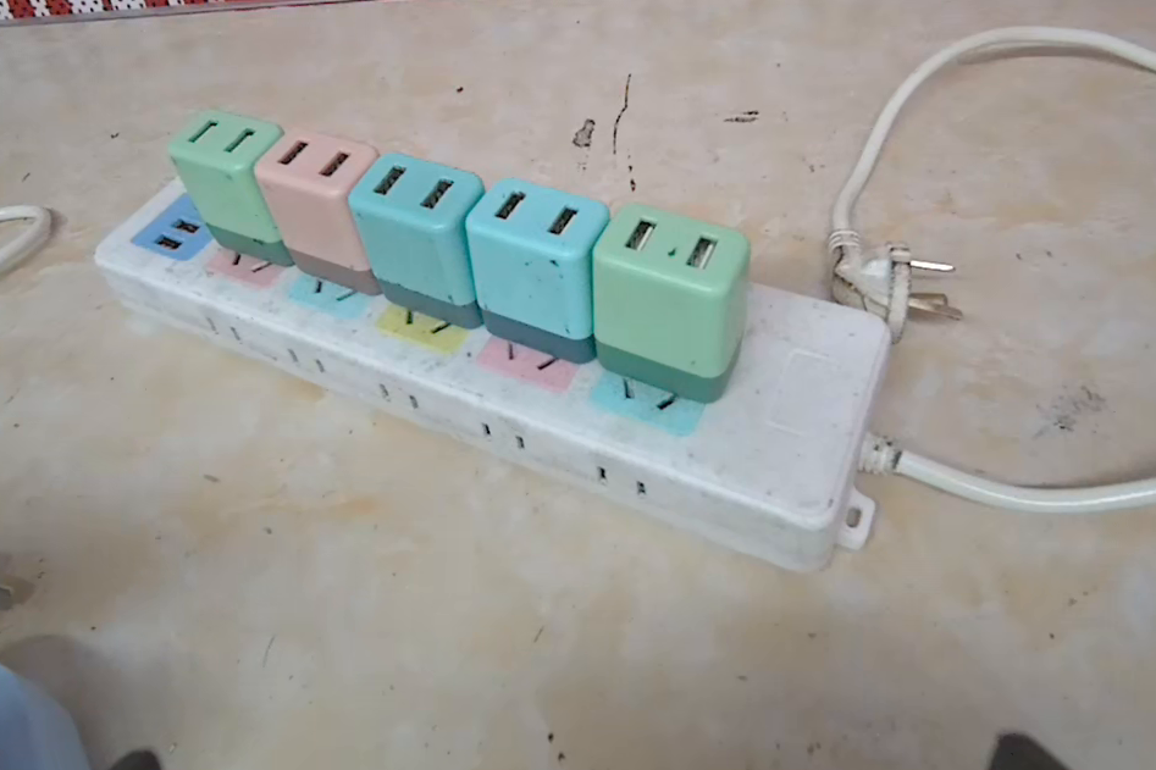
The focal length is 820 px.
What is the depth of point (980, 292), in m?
0.306
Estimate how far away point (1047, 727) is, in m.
0.208
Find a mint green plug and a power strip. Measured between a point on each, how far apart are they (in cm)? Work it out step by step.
Mint green plug: pixel (668, 265), depth ≈ 22.2 cm
Power strip: pixel (741, 467), depth ≈ 23.2 cm
Difference in the image plane ≈ 5.7 cm
Depth difference = 23.2 - 22.2 = 1.0 cm
Straight-line distance = √(difference in the image plane² + depth difference²) = √(5.7² + 1.0²) = 5.8 cm
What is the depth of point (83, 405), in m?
0.322
